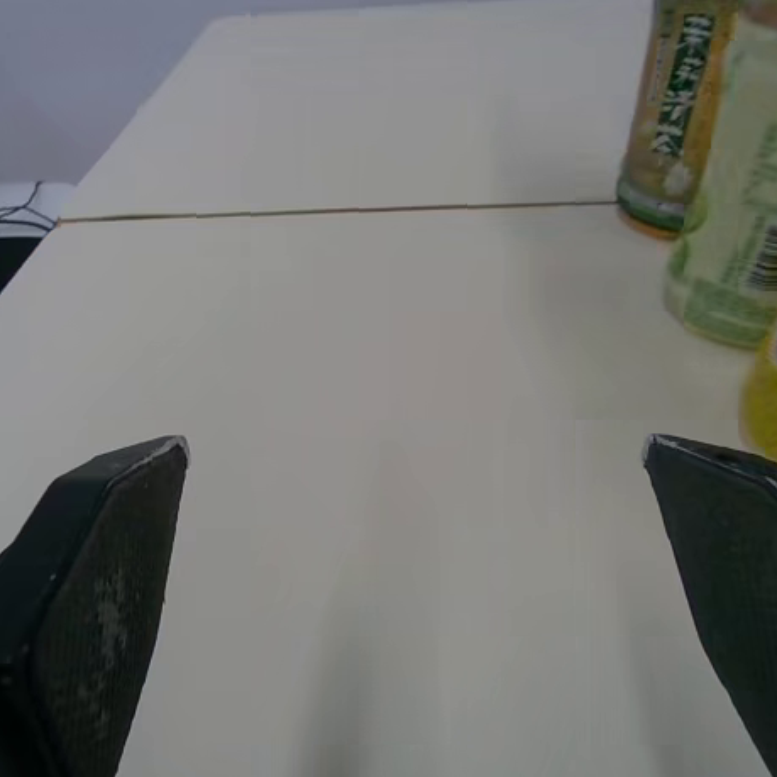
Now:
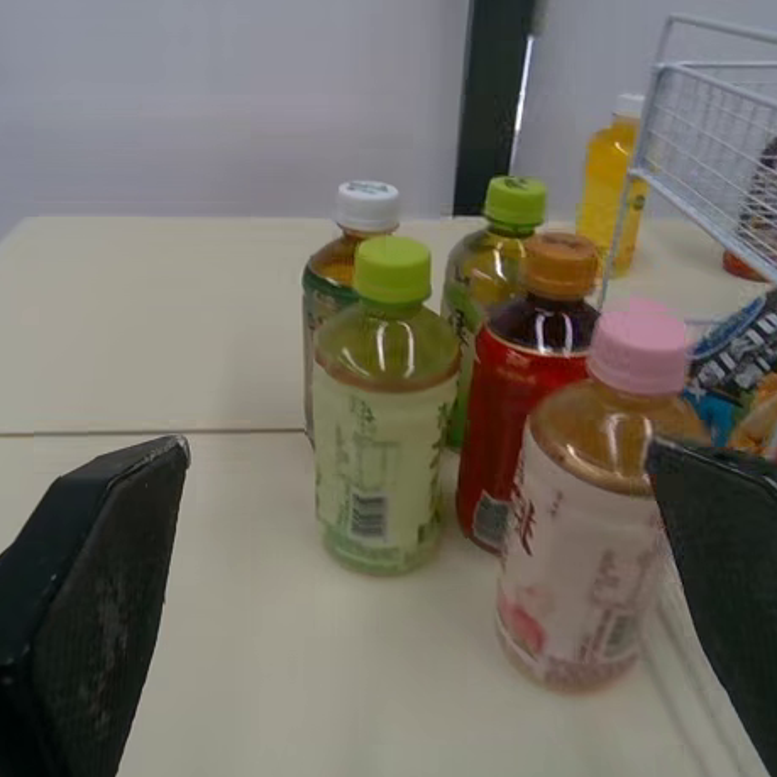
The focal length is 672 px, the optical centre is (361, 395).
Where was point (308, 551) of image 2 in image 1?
[657, 326]
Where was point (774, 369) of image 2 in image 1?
out of view
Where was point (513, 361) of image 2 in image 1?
out of view
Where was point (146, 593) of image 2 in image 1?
on the gripper
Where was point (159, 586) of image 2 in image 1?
on the gripper
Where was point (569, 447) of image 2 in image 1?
out of view
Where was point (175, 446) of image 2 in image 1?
on the gripper
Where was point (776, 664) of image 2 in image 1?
on the gripper
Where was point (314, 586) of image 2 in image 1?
[677, 363]
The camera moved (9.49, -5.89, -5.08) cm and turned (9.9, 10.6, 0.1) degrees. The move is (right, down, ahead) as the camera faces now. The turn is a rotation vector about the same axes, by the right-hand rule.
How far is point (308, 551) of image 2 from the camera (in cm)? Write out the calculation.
Same point in image 1: (657, 326)
Lens distortion: small
With the camera's turn undone = (657, 326) rotated by (-9.9, -10.6, -0.1) degrees = (517, 443)
Parallax in x = 517 − 308 = 209 px
Pixels from centre = 517 − 361 = 156 px
Depth = (focal length × move right − pixels from centre × move ahead) ÷ parallax = (672 × 9.49 − 156 × (-5.08)) ÷ 209 = (6377.28 − (-792.48)) ÷ 209 = 7169.76 ÷ 209 = 34.3 cm
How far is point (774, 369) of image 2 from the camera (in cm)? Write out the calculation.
Same point in image 1: out of view, so can't triangulate
Estimated depth ≈ 30.8 cm
